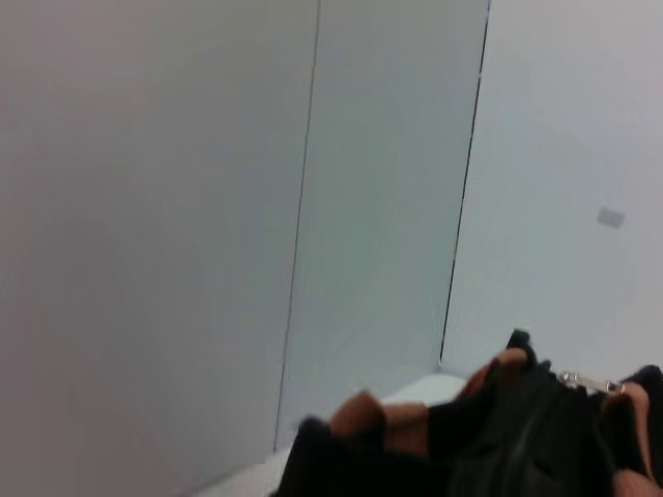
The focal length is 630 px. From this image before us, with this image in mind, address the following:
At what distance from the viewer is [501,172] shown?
34.70 inches

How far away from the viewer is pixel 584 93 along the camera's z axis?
2.677 feet

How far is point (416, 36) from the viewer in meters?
0.711

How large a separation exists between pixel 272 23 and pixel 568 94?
0.477m

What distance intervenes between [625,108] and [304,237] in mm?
472

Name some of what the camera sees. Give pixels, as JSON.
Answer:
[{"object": "zipper", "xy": [580, 382]}]

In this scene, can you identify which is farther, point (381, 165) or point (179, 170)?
point (381, 165)

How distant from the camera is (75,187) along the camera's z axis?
384 millimetres

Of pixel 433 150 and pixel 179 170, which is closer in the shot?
pixel 179 170

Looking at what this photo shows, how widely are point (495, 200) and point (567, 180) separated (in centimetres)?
9.7

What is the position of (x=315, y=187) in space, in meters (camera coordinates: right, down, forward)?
(-0.009, -0.060, 0.598)

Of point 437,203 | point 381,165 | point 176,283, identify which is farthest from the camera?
point 437,203

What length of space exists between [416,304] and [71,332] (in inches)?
20.80

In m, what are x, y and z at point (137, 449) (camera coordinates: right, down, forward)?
(-0.138, 0.147, 0.468)

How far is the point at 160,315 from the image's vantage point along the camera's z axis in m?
0.461

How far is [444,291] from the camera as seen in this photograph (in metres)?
0.920

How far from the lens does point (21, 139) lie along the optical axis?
35.0 cm

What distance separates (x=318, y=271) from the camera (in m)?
0.628
